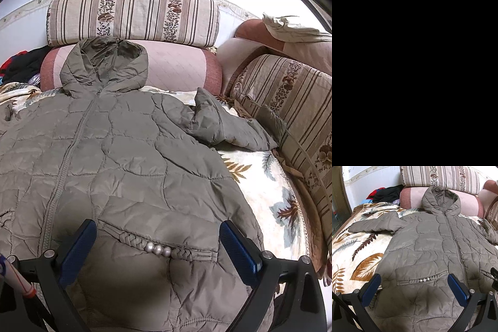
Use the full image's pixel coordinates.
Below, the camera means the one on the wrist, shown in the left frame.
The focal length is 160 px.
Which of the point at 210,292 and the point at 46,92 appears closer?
the point at 210,292

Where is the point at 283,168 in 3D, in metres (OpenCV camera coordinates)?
(0.331, 0.001, 0.350)

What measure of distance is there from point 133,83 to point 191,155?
31.5cm

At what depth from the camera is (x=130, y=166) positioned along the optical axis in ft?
0.718

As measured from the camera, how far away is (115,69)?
0.459 meters

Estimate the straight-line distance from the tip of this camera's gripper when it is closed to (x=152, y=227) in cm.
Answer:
3.7

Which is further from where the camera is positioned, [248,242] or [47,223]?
[47,223]

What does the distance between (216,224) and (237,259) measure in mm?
104

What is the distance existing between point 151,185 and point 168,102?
278 millimetres

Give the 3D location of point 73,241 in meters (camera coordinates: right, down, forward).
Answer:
(-0.054, 0.043, 0.072)

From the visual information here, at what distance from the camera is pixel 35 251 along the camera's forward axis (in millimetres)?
106

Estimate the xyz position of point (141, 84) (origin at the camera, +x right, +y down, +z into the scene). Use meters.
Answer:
(-0.073, -0.257, 0.444)

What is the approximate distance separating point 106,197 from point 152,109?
10.39 inches

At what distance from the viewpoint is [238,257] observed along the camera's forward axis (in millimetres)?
74

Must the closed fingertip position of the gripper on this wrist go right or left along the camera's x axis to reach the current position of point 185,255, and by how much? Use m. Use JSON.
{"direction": "right", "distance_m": 0.027}

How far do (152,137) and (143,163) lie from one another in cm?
8.6

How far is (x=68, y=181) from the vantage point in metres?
0.183

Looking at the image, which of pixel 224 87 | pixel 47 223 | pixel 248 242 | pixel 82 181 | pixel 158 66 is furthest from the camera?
pixel 224 87

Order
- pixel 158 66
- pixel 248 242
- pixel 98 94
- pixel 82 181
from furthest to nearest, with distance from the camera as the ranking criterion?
pixel 158 66 → pixel 98 94 → pixel 82 181 → pixel 248 242

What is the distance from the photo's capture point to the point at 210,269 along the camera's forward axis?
0.136 metres

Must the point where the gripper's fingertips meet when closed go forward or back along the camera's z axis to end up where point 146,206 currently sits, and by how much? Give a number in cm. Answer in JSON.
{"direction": "forward", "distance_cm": 4.8}

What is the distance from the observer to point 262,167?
33.6 cm

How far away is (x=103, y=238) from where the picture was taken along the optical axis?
5.53 inches

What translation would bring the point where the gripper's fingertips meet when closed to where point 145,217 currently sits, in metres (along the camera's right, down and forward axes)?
(-0.016, 0.011, 0.036)

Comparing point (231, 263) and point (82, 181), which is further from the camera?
point (82, 181)

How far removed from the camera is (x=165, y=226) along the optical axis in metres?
0.161

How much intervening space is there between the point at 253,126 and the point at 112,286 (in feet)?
1.715
